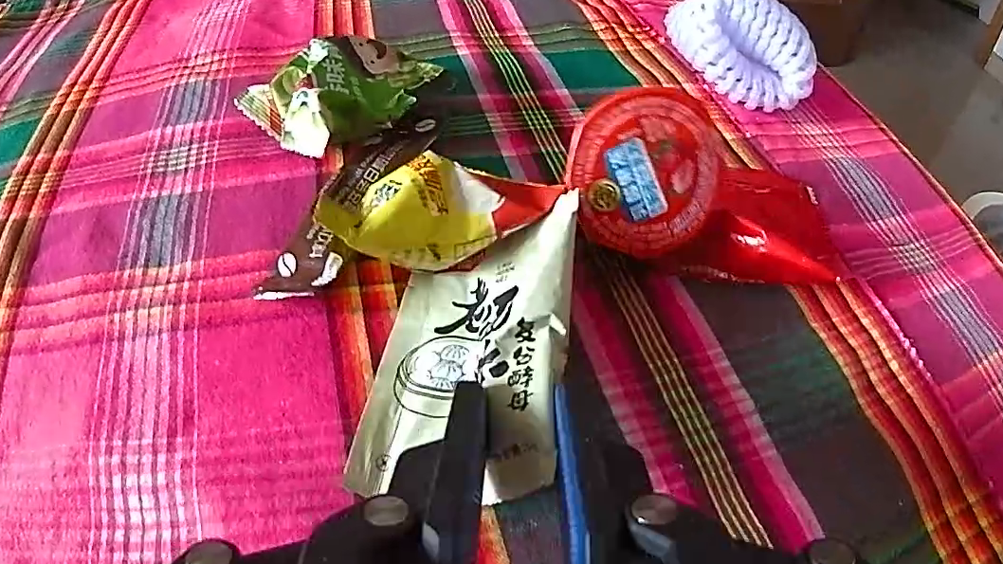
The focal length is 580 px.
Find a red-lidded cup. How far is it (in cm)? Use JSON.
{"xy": [642, 169], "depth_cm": 14.9}
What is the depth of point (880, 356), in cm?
16.1
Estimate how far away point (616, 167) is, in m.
0.15
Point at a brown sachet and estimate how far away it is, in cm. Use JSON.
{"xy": [317, 249], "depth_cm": 15.8}
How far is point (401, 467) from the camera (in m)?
0.09
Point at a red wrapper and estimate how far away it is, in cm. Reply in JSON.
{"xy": [760, 230], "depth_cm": 16.6}
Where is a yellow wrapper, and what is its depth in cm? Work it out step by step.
Position in the image: (411, 211)
Edges: (417, 157), (462, 260)
Apparent size = sqrt((462 - 417)**2 + (260 - 157)**2) = 112 px
Real size ~ 2.8 cm
Depth = focal length * real size / apparent size = 580 * 2.8 / 112 = 14.5 cm
